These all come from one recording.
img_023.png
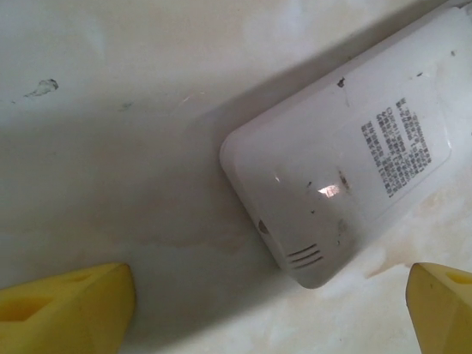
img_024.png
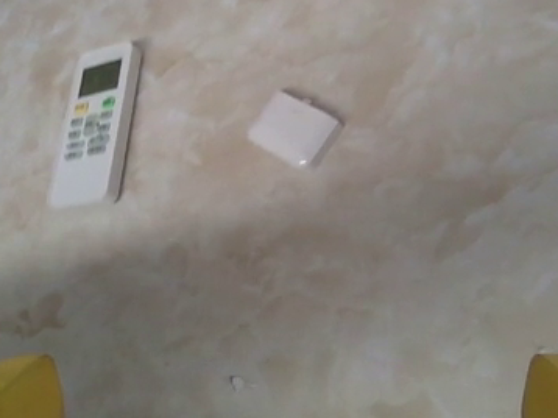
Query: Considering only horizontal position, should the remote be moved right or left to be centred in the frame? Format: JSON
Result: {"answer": "right"}
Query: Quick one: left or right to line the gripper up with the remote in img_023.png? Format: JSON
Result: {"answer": "right"}
